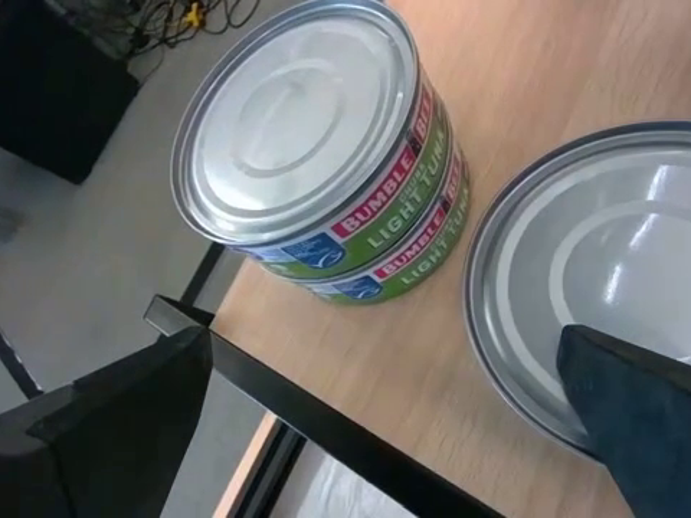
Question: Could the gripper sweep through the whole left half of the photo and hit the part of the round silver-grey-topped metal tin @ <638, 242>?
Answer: no

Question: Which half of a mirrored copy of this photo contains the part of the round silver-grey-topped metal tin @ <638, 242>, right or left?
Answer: left

